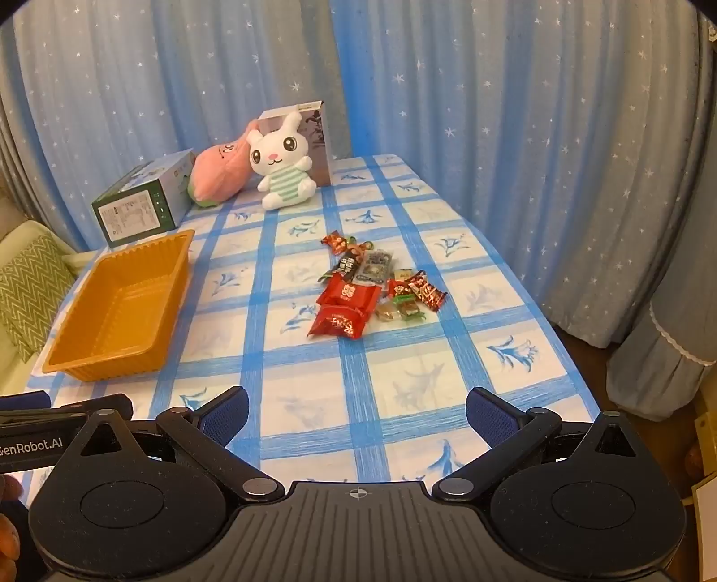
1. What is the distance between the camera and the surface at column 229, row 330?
Approximately 41.5 cm.
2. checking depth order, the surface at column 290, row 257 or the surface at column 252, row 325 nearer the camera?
The surface at column 252, row 325.
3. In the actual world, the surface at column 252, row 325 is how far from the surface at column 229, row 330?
Approximately 3.3 cm.
